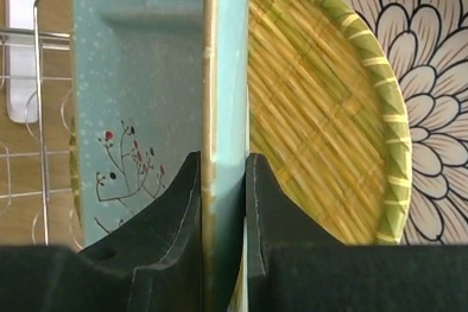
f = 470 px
<question>Which side edge, right or left, could the yellow woven plate near column 323, row 122 reach with the shorter sideways trip?
[1] right [2] left</question>
<answer>[1]</answer>
<question>Suppose the image is mirrored across its horizontal midline. Is the yellow woven plate near column 323, row 122 then right or left of centre?
[1] left [2] right</question>
<answer>[2]</answer>
